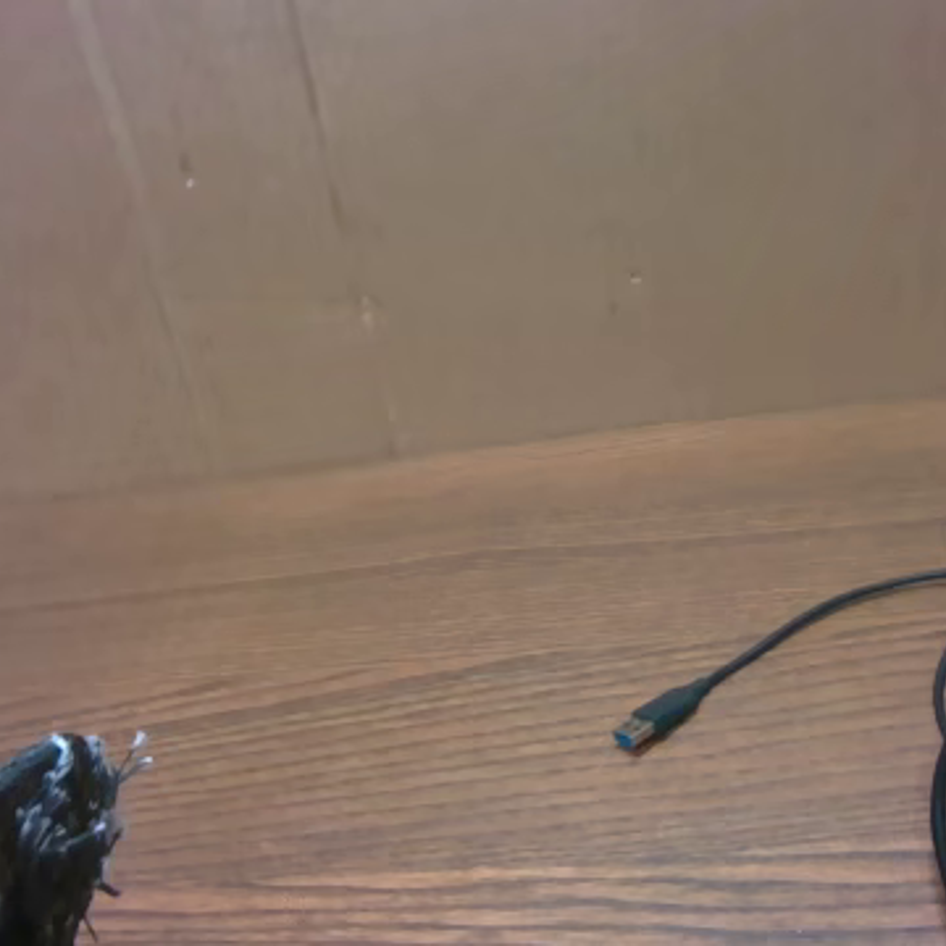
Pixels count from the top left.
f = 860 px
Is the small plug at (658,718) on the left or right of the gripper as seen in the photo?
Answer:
right
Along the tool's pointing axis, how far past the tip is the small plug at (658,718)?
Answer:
~20.5 cm
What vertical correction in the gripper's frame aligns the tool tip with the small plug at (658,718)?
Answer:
16.8 cm down
